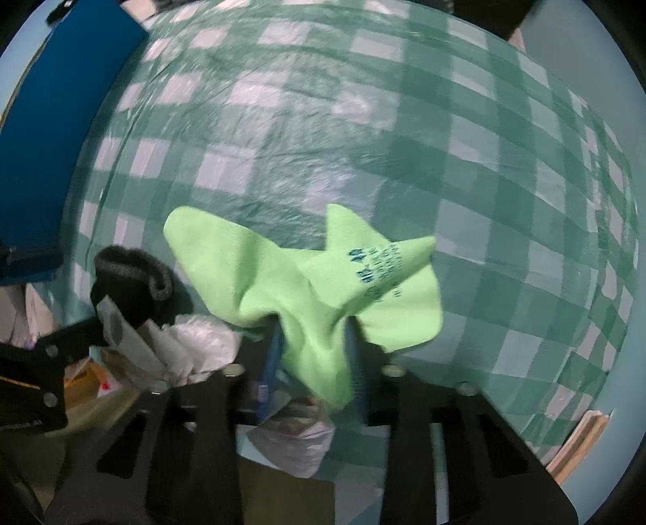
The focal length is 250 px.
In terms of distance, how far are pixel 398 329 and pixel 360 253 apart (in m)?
0.044

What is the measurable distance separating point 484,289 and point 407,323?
0.051m

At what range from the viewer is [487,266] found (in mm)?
116

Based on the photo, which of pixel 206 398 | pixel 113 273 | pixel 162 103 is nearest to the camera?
pixel 206 398

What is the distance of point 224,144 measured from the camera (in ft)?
0.435

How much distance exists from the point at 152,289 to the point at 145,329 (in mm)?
23

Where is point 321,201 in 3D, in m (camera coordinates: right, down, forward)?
(0.004, -0.031, 0.127)

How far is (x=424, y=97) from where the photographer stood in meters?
0.117

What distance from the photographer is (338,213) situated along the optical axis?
12.3 centimetres

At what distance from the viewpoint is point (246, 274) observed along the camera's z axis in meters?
0.117

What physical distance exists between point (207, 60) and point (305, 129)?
11.2 cm

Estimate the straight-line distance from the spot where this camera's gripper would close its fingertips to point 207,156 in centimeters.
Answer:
12.1

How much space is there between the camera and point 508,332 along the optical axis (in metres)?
0.114

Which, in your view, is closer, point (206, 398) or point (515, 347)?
point (206, 398)

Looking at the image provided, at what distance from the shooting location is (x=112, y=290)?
0.347 ft

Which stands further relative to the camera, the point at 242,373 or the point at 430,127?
the point at 430,127

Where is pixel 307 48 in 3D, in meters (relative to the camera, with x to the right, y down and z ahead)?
(-0.004, -0.145, 0.124)

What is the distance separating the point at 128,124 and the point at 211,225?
0.144 meters

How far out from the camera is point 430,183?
4.69 inches

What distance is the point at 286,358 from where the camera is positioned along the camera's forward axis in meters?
0.111

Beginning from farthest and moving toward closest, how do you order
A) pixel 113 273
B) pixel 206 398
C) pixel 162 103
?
pixel 162 103 > pixel 113 273 > pixel 206 398

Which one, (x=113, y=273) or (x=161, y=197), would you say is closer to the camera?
(x=113, y=273)

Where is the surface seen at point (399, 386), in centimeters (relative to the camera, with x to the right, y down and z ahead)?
(2.7, 3.9, 6.8)

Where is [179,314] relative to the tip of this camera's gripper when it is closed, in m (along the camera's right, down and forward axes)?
(-0.086, -0.003, 0.011)

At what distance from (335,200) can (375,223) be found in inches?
0.94

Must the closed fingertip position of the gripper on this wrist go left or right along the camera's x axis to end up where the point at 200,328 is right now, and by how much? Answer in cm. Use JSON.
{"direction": "left", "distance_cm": 6.0}

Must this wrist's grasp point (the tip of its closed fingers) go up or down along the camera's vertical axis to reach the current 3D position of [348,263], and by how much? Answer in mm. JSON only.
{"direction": "up", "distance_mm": 35}
